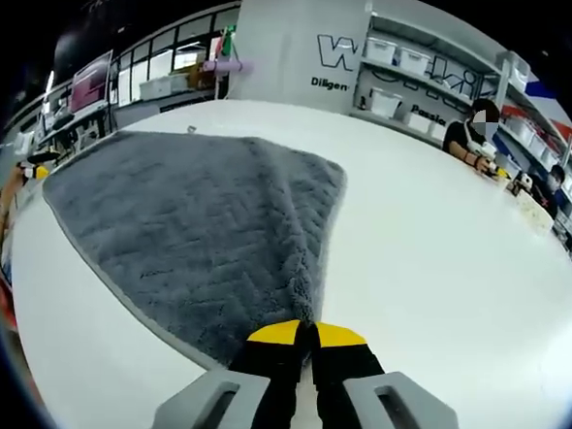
How much is the distance from the point at column 289, row 101 to the point at column 214, row 297 (cm)? Tell me briefly. Answer: Straight line: 280.7 centimetres.
depth from camera for the point at column 387, row 362
Give it in cm. Tell me briefly. Answer: Around 9.3 centimetres.
Depth to the point at column 236, row 339, please. Give it in cm. Tell me briefly. Answer: 10.3 centimetres from the camera.
Tell me the distance from the viewpoint to the point at column 399, row 240. Give it in cm. Tell me briefly. Answer: I'd estimate 19.0 centimetres.
